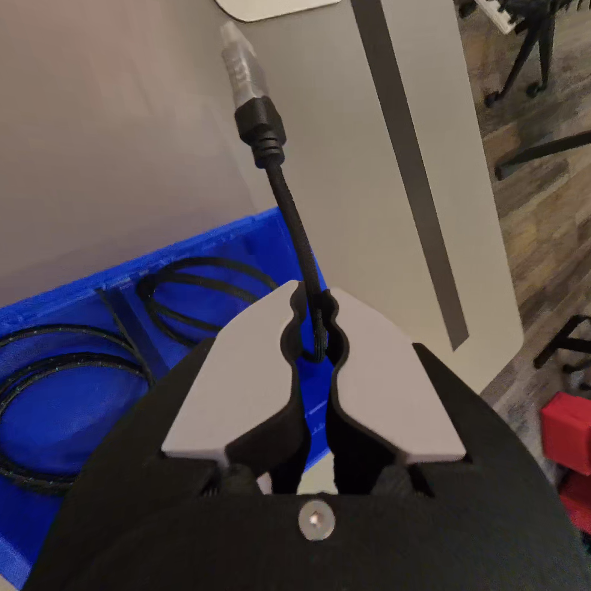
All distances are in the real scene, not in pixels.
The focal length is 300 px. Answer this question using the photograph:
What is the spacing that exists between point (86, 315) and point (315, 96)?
321 millimetres

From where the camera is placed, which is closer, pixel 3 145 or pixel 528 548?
pixel 528 548

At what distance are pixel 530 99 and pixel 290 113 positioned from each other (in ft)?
6.698

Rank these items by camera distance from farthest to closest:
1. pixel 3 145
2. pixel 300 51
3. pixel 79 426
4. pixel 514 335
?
pixel 514 335
pixel 300 51
pixel 79 426
pixel 3 145

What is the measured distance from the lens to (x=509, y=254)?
1677mm

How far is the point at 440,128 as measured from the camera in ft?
1.428

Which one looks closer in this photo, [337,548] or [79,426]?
[337,548]

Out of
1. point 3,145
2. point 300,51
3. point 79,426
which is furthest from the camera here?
point 300,51

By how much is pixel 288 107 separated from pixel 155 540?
0.376 meters

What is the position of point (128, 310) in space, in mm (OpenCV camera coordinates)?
(-146, 15, 281)

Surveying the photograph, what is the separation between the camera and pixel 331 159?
36.5cm

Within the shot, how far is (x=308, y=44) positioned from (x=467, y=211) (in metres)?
0.322

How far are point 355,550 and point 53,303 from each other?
0.714ft

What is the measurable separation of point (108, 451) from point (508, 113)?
2144 millimetres

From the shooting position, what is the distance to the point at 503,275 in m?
0.528

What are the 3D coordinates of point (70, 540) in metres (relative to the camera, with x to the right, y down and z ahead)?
(-0.037, 0.040, 0.050)

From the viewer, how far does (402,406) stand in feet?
0.229

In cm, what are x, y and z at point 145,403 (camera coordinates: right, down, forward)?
(-3.5, 2.6, 7.4)

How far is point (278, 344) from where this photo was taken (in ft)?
0.299

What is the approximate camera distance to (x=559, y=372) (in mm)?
2040

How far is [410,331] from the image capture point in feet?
1.434

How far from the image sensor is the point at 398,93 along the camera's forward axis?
1.312 ft
